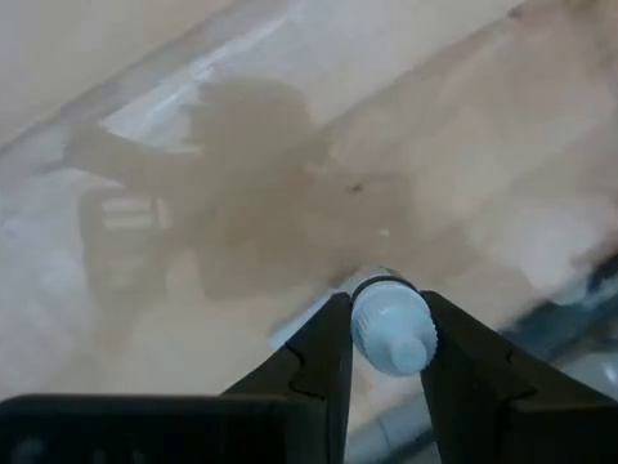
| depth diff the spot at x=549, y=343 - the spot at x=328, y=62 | 3.4 cm. |
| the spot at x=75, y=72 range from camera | 10.8 cm. |
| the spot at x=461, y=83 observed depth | 12.2 cm. |
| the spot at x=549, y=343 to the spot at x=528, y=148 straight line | 7.4 cm. |
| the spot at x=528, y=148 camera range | 13.0 cm. |
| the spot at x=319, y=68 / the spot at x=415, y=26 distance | 3.0 cm. |
